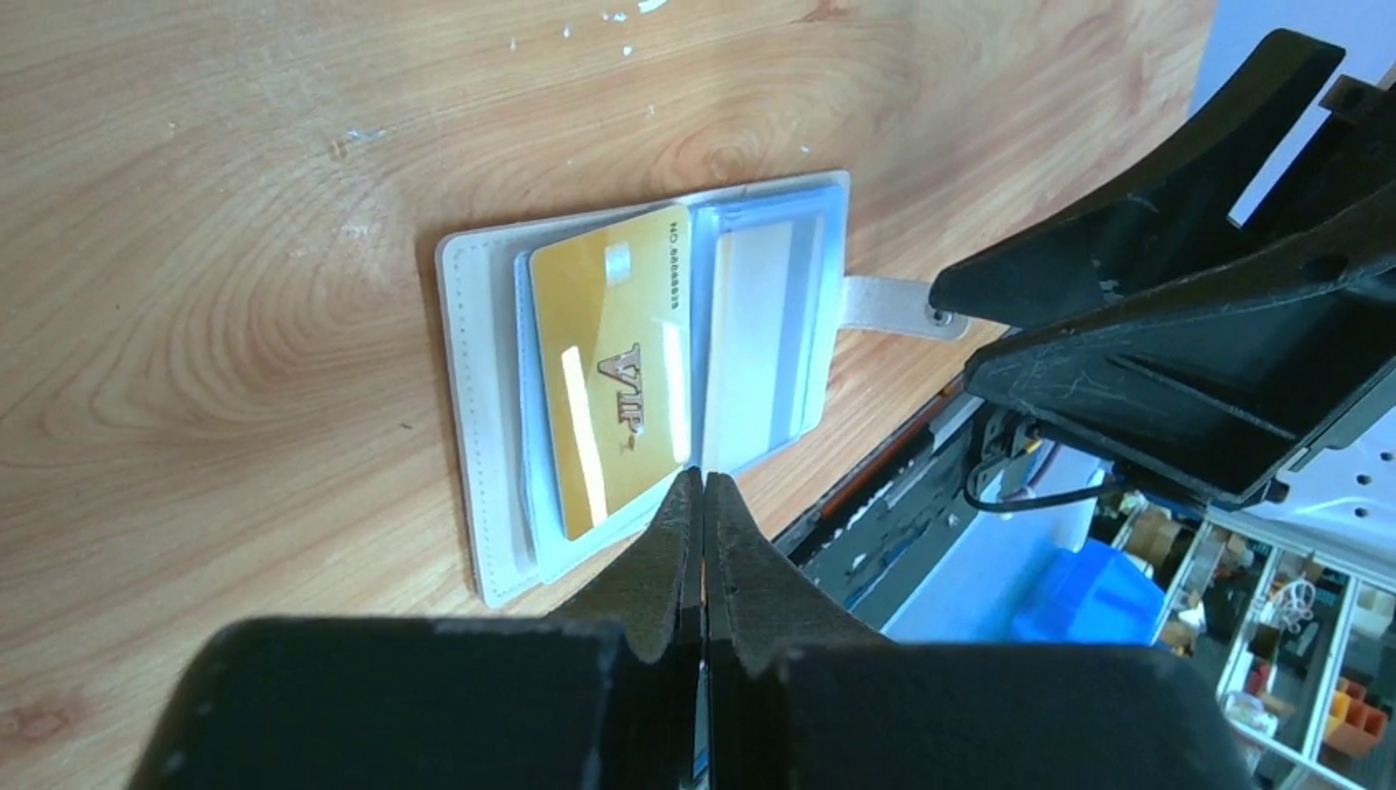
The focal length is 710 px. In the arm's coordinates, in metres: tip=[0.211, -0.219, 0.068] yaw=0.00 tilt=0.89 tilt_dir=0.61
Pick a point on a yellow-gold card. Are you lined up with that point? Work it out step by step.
Yellow-gold card: pixel (613, 272)
Where the gripper would land if lowered straight down: (561, 410)
Offset right in the image ≈ 0.018 m
Offset up in the image ≈ 0.033 m
Image right, in the arm's axes = (cos(yaw), sin(yaw)) = (cos(0.00), sin(0.00)) = (1.000, 0.000)
Image up, in the arm's axes = (-sin(yaw), cos(yaw)) = (0.000, 1.000)
Move = offset right * image right + offset up * image up = 0.018 * (1.000, 0.000) + 0.033 * (0.000, 1.000) = (0.018, 0.033) m
New position = tip + move = (0.211, -0.219) + (0.018, 0.033) = (0.229, -0.186) m
Distance to move = sqrt(0.018^2 + 0.033^2) = 0.038 m
Lined up (within 0.02 m)? 0.038 >= 0.02, so no
